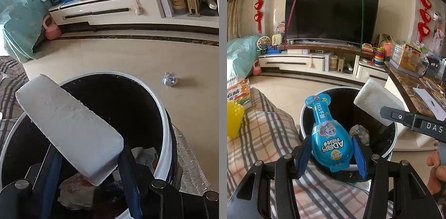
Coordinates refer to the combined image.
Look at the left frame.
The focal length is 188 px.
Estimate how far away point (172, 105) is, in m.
0.752
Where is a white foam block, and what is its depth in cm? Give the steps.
Pixel: (68, 125)
Endpoints: (52, 143), (88, 108)
Apparent size = √((88 − 52)² + (143 − 108)²) = 50 px
Actual size ≈ 2.9 cm
Distance = focal length × actual size ÷ apparent size = 188 × 2.9 ÷ 50 = 10.9 cm
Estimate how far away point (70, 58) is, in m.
1.471
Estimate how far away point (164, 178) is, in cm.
12.6
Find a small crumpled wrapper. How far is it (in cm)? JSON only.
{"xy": [170, 79], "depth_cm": 80.9}
